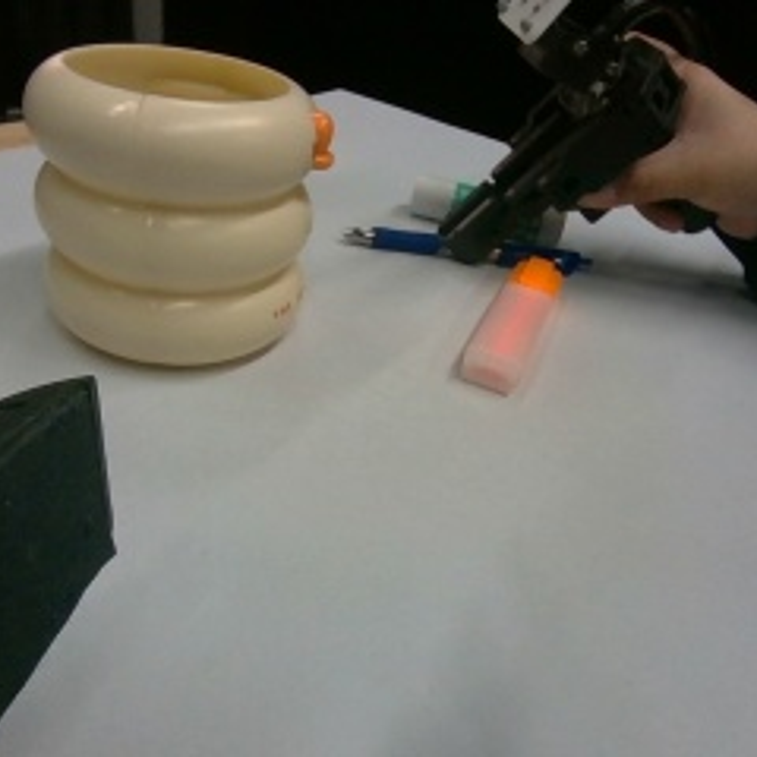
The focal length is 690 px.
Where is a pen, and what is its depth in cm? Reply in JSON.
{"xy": [395, 241], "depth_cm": 38.9}
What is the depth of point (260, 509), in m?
0.213
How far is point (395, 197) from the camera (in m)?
0.462
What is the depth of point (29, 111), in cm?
22.0
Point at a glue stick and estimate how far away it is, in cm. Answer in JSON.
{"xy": [503, 345], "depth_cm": 29.6}
